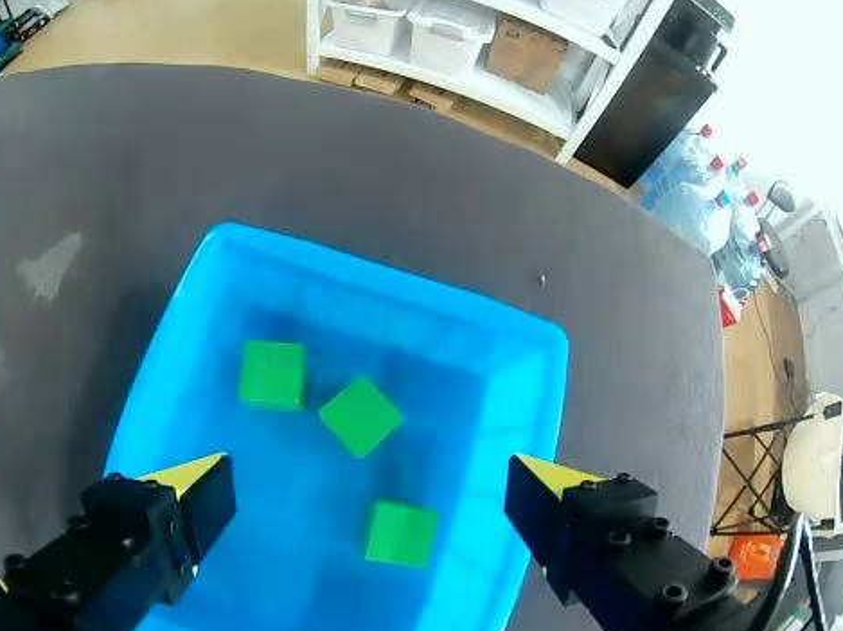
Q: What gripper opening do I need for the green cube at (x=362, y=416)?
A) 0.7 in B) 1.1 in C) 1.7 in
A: B)
